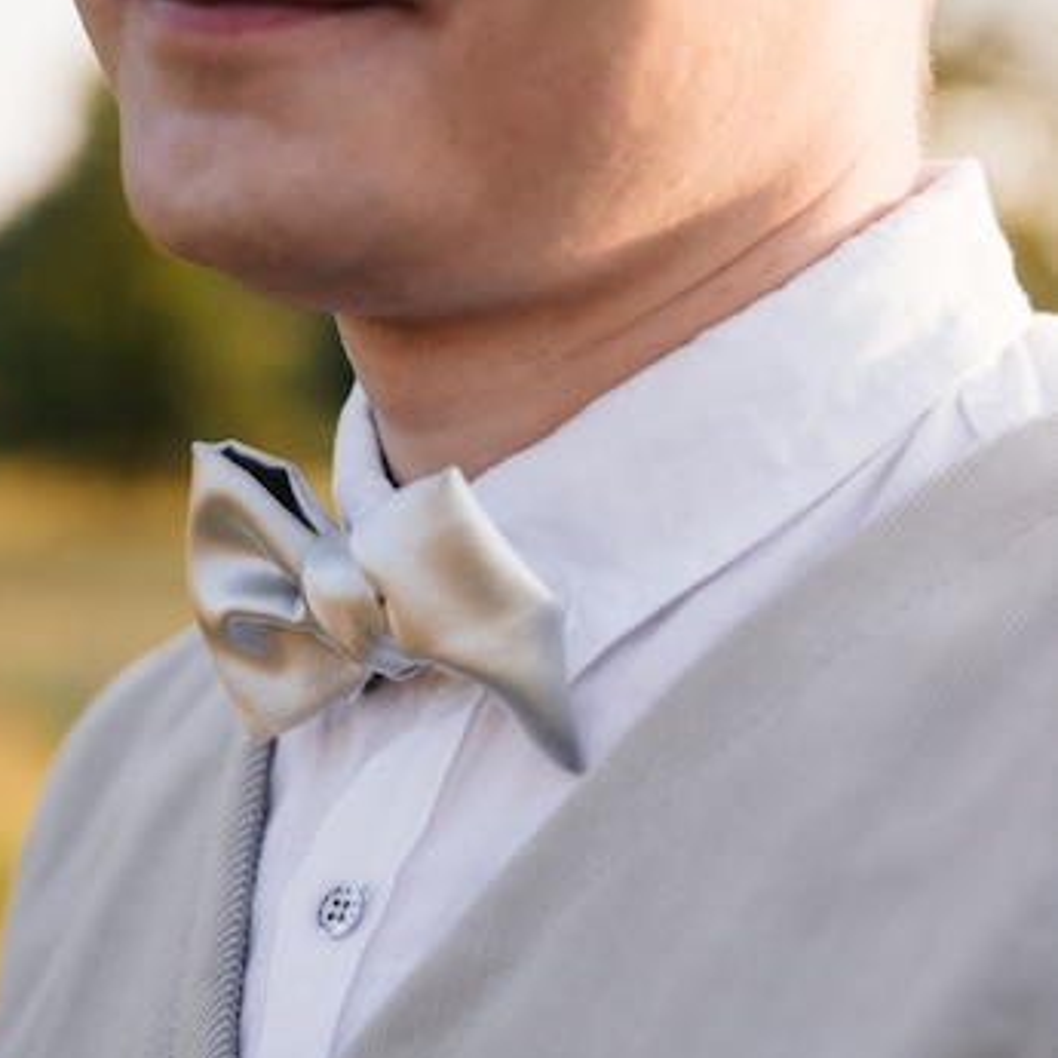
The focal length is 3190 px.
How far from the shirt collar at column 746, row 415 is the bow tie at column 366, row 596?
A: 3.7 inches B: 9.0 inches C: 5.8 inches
A
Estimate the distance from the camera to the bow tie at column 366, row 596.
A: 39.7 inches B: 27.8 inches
B
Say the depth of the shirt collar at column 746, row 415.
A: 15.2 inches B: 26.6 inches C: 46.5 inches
B
